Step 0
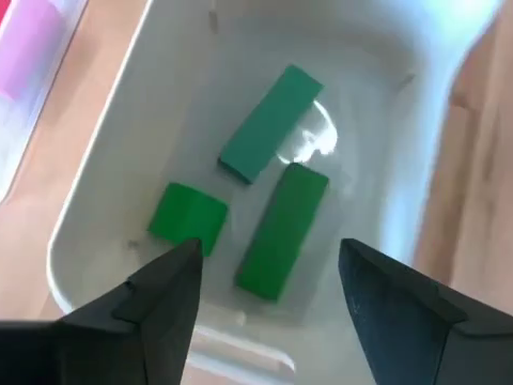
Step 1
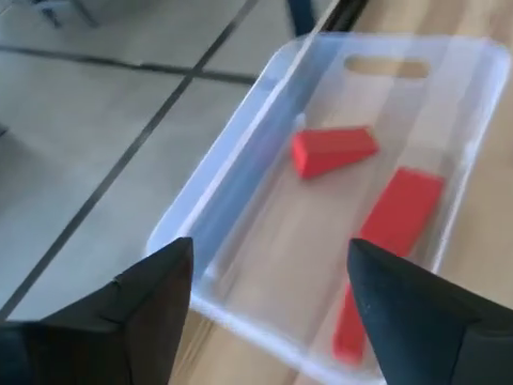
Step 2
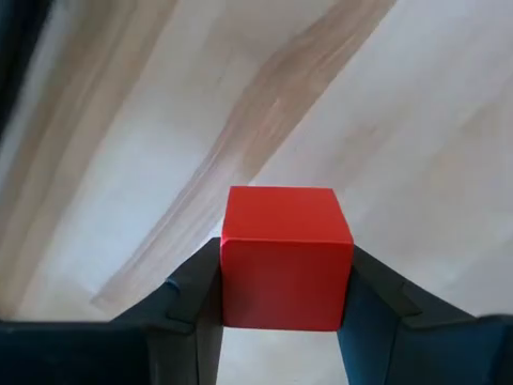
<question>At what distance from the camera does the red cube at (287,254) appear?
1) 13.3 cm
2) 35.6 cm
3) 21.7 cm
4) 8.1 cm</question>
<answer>4) 8.1 cm</answer>
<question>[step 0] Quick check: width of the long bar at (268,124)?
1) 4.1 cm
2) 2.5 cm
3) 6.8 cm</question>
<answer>2) 2.5 cm</answer>
